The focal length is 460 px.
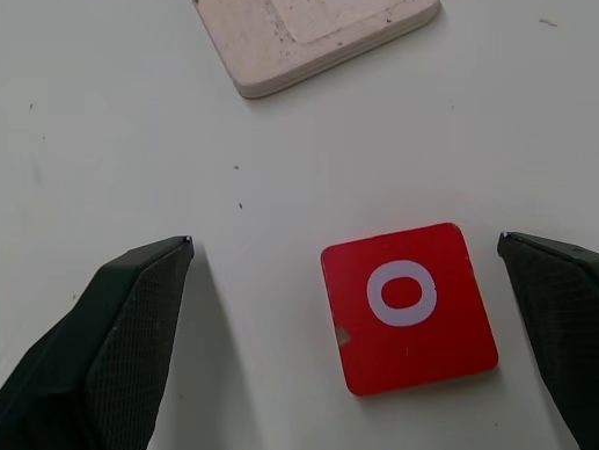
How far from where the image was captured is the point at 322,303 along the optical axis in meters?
0.103

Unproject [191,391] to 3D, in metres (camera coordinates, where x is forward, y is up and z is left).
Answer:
(0.101, -0.036, 0.023)

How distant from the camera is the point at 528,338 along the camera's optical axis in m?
0.098

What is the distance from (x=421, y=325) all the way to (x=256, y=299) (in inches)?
1.43

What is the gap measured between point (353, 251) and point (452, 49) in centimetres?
6.2

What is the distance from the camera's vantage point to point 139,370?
0.072 metres

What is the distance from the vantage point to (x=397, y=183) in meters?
0.109

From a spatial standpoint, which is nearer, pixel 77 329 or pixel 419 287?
pixel 77 329

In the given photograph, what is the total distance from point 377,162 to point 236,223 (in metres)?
0.037

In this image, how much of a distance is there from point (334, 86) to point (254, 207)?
38 millimetres

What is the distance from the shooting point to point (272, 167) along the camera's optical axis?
0.113 metres

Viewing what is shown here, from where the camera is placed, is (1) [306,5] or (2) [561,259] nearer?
(2) [561,259]

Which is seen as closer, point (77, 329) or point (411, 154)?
point (77, 329)

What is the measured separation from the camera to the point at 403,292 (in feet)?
0.308

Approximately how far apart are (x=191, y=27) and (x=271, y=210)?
5.9 centimetres

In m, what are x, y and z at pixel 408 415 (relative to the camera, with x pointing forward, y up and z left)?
(0.096, -0.040, -0.023)

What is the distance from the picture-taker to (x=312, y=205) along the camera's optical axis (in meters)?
0.109

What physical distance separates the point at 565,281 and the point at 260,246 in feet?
0.204

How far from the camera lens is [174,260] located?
8.8 centimetres

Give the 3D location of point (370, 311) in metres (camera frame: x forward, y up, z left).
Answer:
(0.094, -0.018, -0.014)

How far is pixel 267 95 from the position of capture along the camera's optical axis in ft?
0.387
